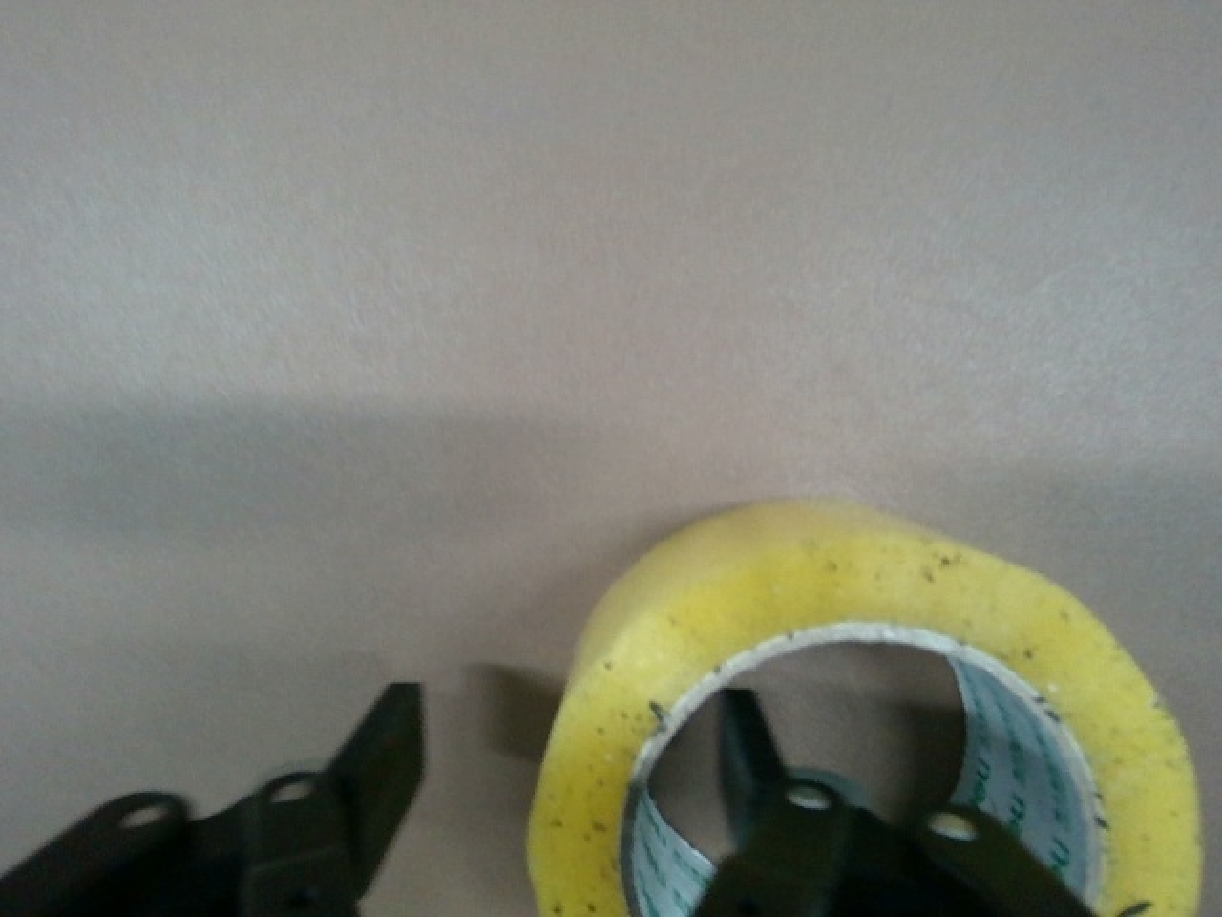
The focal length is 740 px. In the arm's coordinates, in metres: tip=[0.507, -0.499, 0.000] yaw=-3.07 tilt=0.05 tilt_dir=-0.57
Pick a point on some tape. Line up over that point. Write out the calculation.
Tape: at (1075, 755)
Going straight down, the gripper lands at: (570, 746)
Error right in the image ≈ 0.085 m
Error up in the image ≈ 0.018 m
Image right, in the arm's axes = (cos(yaw), sin(yaw)) = (cos(-3.07), sin(-3.07)) = (-0.997, -0.072)
Image up, in the arm's axes = (-sin(yaw), cos(yaw)) = (0.072, -0.997)
Move = error right × image right + error up × image up = 0.085 × (-0.997, -0.072) + 0.018 × (0.072, -0.997) = (-0.083, -0.024) m
New position = tip + move = (0.507, -0.499) + (-0.083, -0.024) = (0.424, -0.523) m
Length of the move = √((-0.083)² + (-0.024)²) = 0.086 m
Already lined up (within 0.02 m)? 0.086 ≥ 0.02, so no
